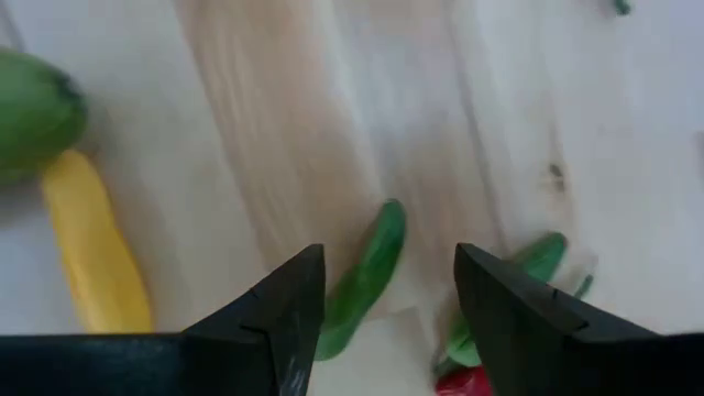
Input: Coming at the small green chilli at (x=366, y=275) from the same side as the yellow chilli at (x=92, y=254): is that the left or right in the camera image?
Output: left
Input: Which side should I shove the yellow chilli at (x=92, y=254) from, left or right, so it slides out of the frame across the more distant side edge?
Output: left
